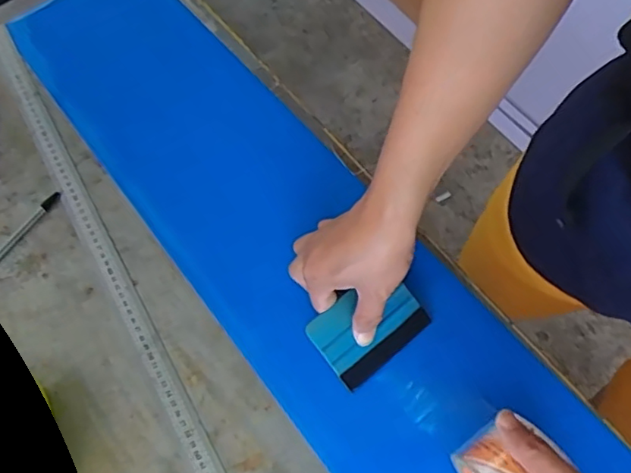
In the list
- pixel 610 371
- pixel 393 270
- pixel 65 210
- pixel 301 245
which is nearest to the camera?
pixel 393 270

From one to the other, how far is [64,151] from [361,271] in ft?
1.27

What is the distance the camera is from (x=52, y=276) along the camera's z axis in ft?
1.86

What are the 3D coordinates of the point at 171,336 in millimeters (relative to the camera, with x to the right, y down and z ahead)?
(-134, 93, 535)

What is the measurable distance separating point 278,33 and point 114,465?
1.45m

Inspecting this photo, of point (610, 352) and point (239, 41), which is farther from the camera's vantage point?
point (610, 352)

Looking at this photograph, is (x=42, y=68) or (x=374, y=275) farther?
(x=42, y=68)

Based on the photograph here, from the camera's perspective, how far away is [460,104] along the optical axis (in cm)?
39.0

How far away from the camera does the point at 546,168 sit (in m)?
0.51

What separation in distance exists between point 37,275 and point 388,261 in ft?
1.17

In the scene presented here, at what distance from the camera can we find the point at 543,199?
52.2 centimetres

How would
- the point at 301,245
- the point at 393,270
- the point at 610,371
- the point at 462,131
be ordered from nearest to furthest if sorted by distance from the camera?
the point at 462,131 < the point at 393,270 < the point at 301,245 < the point at 610,371

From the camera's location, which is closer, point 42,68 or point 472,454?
point 472,454

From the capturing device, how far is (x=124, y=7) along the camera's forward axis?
74.6 centimetres

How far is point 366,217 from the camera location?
1.435 feet

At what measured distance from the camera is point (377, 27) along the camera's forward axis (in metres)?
1.57

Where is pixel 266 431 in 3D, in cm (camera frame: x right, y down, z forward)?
(-4.2, 16.7, 49.6)

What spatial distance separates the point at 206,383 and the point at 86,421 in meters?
0.11

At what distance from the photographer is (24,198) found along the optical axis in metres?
0.61

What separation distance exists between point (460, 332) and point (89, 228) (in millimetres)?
383

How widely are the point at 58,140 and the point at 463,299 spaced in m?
0.47

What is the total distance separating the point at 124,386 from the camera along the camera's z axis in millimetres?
516

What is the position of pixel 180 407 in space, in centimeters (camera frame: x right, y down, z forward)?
(-11.9, 15.0, 50.7)
